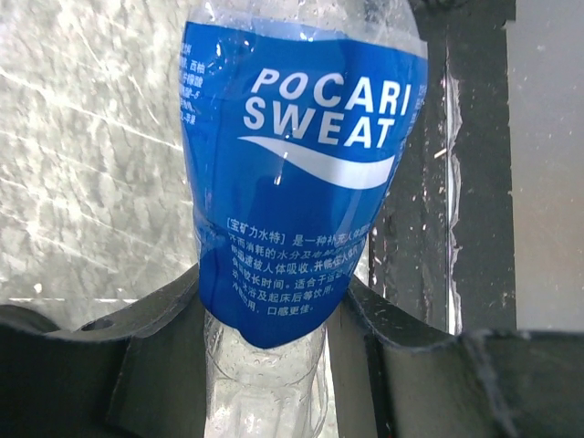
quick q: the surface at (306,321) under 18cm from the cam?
Yes
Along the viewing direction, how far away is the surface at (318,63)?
Approx. 6.4cm
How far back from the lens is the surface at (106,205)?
Approx. 27.6cm
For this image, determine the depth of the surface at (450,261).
Approx. 28.5cm
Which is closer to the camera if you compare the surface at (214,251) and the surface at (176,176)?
The surface at (214,251)
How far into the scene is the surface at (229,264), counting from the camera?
Approx. 8.2cm
